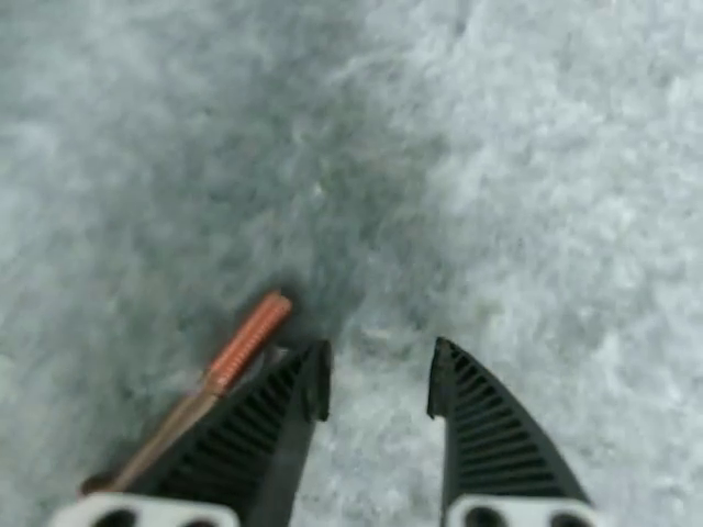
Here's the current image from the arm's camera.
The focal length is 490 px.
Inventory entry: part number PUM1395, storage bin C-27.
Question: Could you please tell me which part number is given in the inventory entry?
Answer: The part number given is PUM1395.

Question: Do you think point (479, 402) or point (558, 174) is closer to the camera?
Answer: point (479, 402)

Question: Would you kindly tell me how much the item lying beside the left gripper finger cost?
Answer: I'm sorry, but its price can't be told from the photo.

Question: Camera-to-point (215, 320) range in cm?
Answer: 13.9 centimetres

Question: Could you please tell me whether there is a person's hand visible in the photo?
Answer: No, there isn't.

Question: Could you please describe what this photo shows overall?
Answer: The photo looks onto a mottled grey surface, with two dark, ridged gripper fingers reaching in from the bottom edge. To the left, partly beside one finger, lies a slim copper-coloured object with a threaded-looking end, resembling a bolt.

